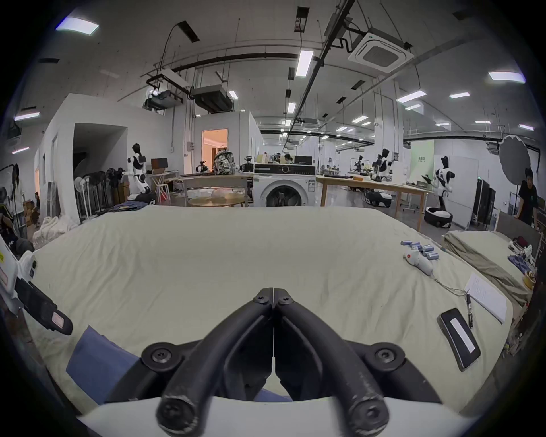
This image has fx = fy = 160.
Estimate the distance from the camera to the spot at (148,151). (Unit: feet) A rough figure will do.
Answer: 13 ft
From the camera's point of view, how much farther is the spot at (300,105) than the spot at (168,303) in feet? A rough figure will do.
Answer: 19 ft
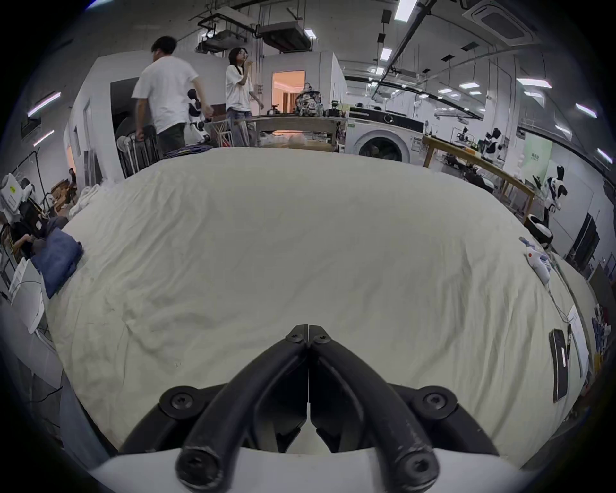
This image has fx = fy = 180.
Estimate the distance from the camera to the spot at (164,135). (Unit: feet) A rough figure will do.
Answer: 10 ft
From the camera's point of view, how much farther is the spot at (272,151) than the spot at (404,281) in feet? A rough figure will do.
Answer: 2 ft
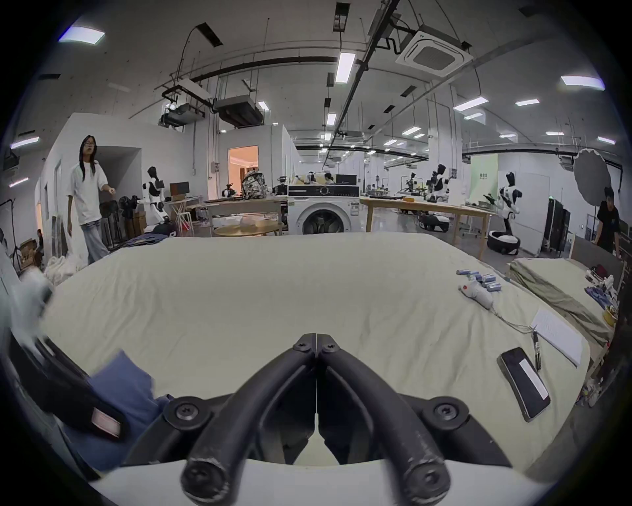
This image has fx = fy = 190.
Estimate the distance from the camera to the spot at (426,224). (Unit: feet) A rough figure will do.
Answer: 12 ft
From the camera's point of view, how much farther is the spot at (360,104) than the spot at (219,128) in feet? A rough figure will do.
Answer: 4 ft
